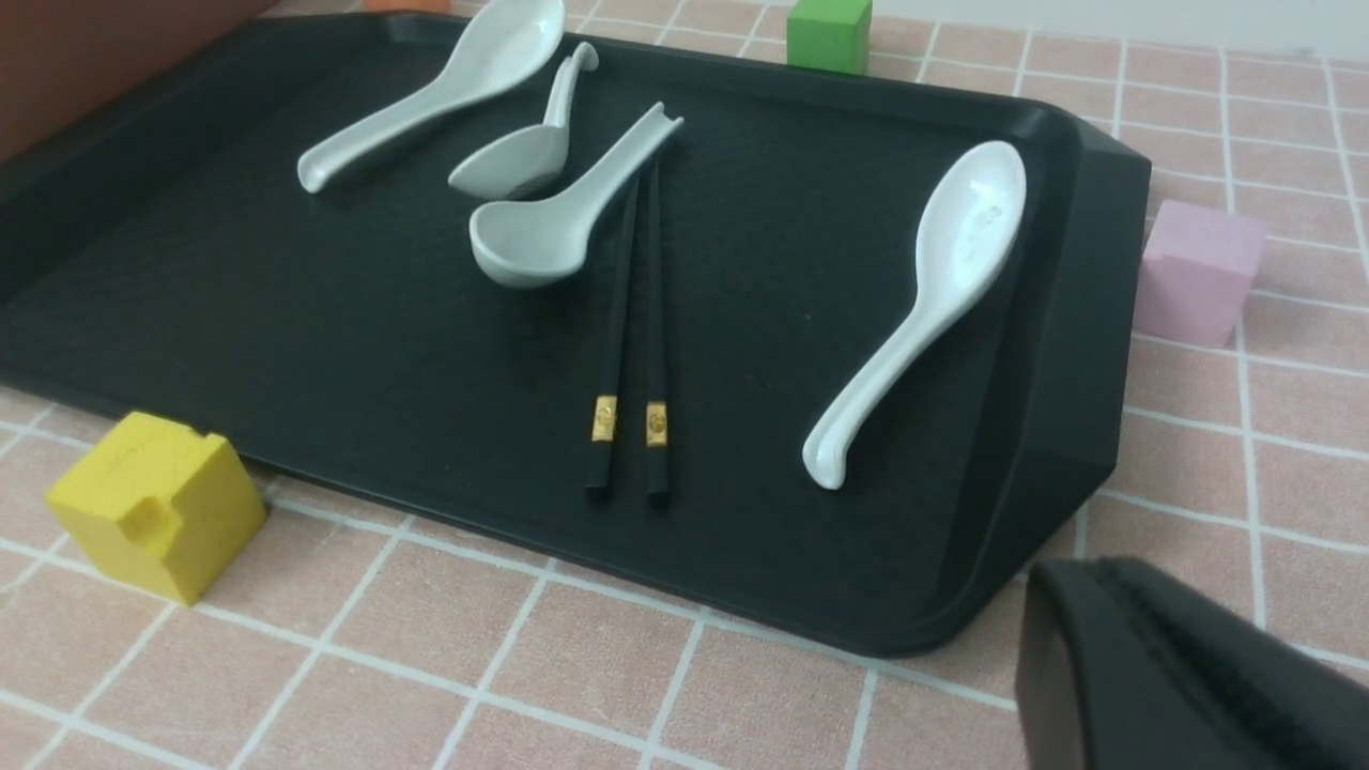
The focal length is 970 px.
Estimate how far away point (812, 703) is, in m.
0.257
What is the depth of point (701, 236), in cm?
40.2
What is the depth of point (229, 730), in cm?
25.6
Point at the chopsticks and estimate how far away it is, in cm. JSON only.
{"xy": [657, 321], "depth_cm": 36.1}
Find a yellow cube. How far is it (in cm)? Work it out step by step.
Location: (155, 504)
Edges: (99, 569), (227, 440)
Apparent size = √((227 - 99)² + (569 - 440)²) = 182 px
True size ≈ 5.4 cm
Depth = focal length · true size / apparent size = 970 · 5.4 / 182 = 28.8 cm
